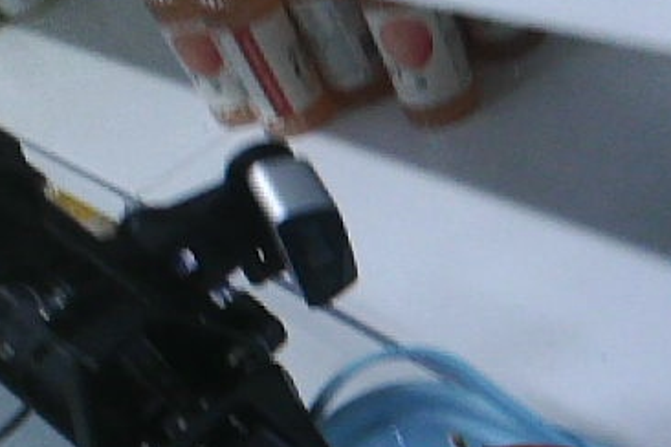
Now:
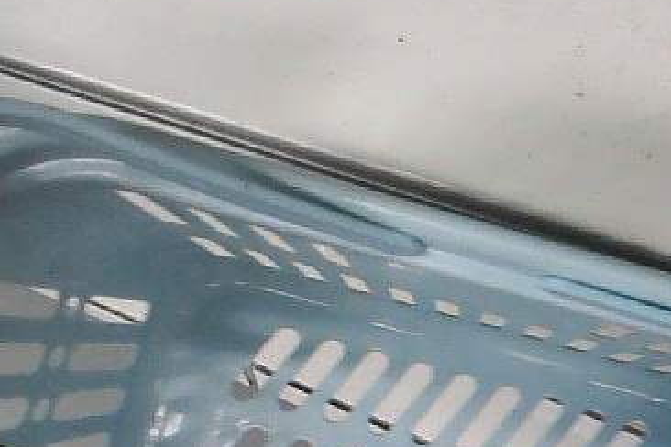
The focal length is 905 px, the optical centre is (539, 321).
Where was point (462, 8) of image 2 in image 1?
[630, 361]
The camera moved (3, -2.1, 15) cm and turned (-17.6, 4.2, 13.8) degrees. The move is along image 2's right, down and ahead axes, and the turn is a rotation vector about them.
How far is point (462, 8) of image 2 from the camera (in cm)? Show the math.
Match in image 1: (630, 361)
Lens distortion: small
Without the rotation = (630, 361) rotated by (17.6, -4.2, -13.8) degrees = (538, 65)
Shift in x = 538 - 462 = 76 px
Pixels from centre = 538 - 539 = -1 px
Depth = (focal length * move right - pixels from centre * move ahead) / shift = (905 * 3 - (-1) * 15) / 76 = (2715 - (-15)) / 76 = 2730 / 76 = 35.9 cm
